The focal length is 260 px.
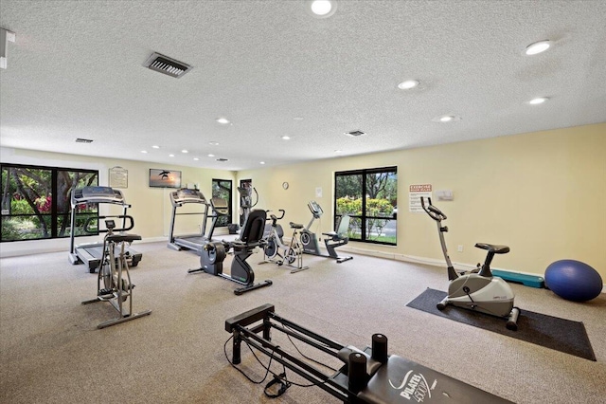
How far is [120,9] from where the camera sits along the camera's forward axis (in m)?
1.59

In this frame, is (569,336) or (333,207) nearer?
(569,336)

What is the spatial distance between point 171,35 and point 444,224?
212 inches

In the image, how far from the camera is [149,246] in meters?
7.39

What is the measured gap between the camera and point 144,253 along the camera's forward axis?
20.8 ft

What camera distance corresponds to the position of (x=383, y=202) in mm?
6359

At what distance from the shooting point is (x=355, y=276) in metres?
4.62

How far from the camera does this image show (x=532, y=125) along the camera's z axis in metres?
3.97

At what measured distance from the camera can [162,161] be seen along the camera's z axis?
800 cm

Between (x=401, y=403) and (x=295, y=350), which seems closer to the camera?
(x=401, y=403)

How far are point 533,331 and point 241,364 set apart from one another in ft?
9.68

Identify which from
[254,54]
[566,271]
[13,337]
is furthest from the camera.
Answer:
[566,271]

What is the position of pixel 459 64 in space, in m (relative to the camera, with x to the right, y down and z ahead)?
(1.34, -1.17, 2.23)

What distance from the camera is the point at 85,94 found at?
9.48 feet

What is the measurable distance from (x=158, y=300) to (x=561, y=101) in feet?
18.0

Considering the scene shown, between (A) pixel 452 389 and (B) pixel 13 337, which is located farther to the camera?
(B) pixel 13 337

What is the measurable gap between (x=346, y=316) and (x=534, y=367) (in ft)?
5.45

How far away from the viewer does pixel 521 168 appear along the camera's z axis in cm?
445

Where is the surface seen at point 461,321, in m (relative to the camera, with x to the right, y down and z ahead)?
(1.80, 1.35, 2.96)

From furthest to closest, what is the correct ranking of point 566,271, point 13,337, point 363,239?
point 363,239 > point 566,271 > point 13,337

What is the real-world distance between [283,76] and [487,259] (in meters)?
3.10

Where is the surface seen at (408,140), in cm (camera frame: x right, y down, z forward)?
(203, -117, 500)

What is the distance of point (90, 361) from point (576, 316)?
5.05 m
